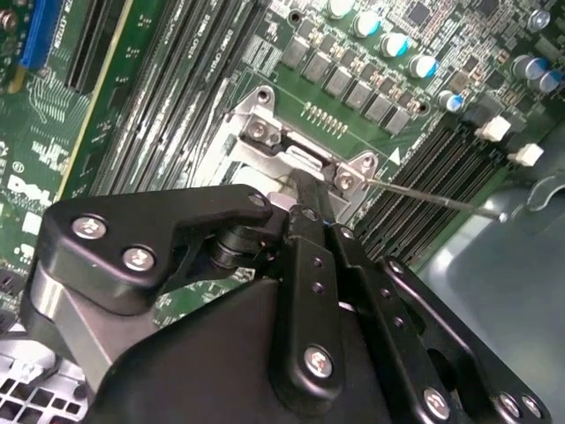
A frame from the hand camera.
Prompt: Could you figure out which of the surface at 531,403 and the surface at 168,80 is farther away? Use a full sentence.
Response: Comparing how far the surface at 531,403 and the surface at 168,80 are from the camera, the farther is the surface at 168,80.

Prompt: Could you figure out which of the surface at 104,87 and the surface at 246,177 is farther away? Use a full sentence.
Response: Comparing how far the surface at 104,87 and the surface at 246,177 are from the camera, the farther is the surface at 246,177.

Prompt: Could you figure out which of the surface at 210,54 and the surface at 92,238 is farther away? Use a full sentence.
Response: Comparing how far the surface at 210,54 and the surface at 92,238 are from the camera, the farther is the surface at 210,54.

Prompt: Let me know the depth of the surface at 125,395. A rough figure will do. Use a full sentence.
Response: From where the picture was taken, the surface at 125,395 is about 5 cm away.

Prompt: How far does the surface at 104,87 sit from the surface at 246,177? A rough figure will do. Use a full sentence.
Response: The segment joining the surface at 246,177 and the surface at 104,87 has a length of 7 cm.

